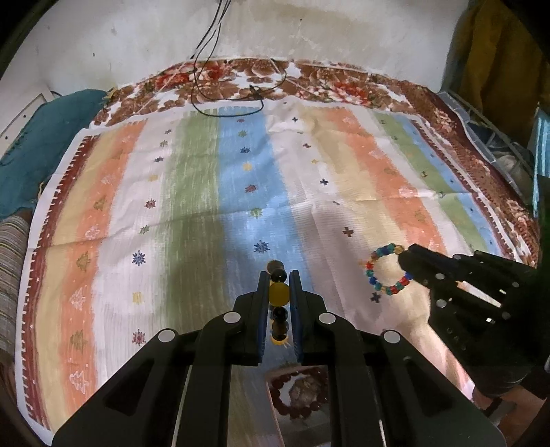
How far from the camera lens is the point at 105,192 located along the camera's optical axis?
328 millimetres

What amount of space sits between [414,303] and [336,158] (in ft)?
1.079

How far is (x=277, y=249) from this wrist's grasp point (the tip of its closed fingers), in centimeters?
17.5

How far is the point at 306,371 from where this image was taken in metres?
0.210

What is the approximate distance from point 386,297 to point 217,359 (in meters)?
0.286

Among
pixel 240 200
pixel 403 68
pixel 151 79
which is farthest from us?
pixel 403 68

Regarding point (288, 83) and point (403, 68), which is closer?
point (288, 83)

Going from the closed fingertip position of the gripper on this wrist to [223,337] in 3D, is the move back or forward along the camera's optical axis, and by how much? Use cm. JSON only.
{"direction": "back", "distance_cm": 6.6}

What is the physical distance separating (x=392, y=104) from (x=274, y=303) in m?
0.917

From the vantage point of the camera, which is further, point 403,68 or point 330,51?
point 403,68

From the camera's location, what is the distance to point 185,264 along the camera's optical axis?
0.276 meters

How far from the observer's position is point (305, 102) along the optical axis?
585mm

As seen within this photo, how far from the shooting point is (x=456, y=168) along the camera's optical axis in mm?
543

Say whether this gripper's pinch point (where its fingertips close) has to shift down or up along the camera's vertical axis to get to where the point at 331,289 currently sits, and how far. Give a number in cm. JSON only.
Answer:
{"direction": "down", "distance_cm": 5.1}

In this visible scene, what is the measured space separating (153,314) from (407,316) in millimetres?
359

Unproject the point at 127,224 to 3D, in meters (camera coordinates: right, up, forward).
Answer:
(-0.262, 0.005, 0.297)

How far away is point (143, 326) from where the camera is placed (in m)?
0.215

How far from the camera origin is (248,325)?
7.6 cm

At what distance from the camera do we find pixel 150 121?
0.468 m

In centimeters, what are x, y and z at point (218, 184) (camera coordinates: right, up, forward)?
(-10.9, 7.7, 36.4)

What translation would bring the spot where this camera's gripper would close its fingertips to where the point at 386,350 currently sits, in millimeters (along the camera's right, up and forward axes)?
(36, -7, -75)

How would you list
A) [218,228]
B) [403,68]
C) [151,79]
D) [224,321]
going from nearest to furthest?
[224,321] → [218,228] → [151,79] → [403,68]

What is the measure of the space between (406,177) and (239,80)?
629mm

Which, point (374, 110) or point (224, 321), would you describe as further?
point (374, 110)

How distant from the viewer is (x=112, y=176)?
0.354 meters

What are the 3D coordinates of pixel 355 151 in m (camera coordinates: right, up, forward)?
(0.184, 0.182, 0.463)

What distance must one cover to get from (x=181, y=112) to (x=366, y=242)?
1.912ft
